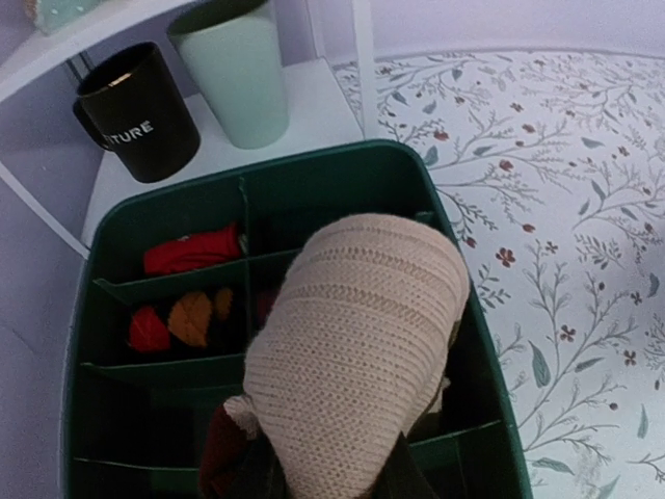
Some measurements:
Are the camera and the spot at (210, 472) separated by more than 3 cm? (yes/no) Yes
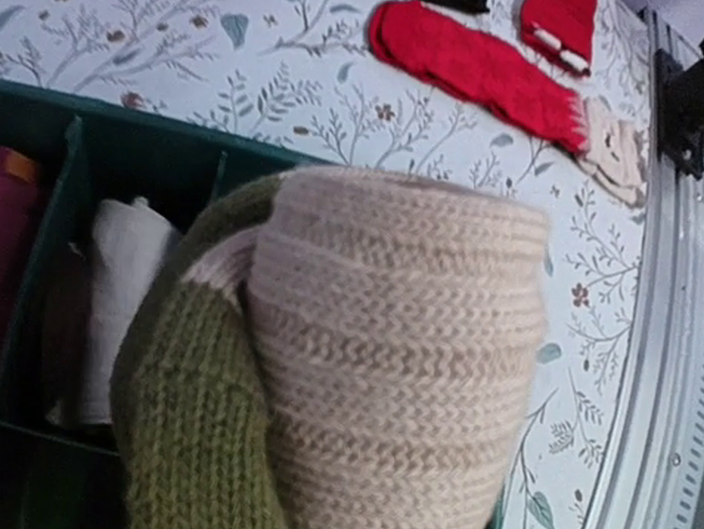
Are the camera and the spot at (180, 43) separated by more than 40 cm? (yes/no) No
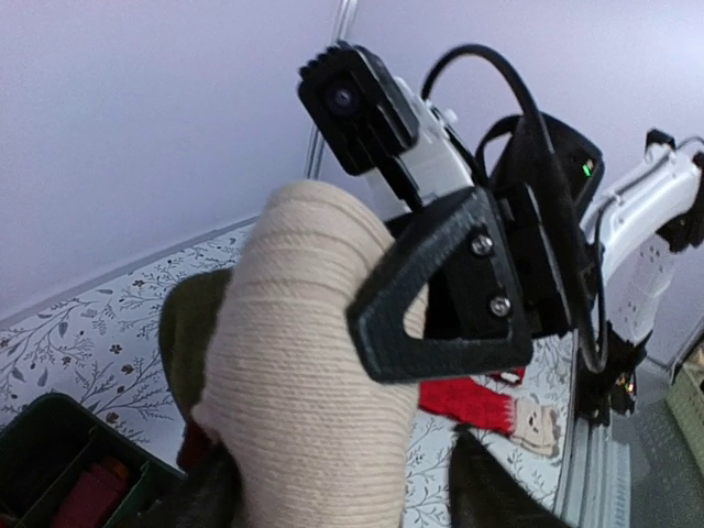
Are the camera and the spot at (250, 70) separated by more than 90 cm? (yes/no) No
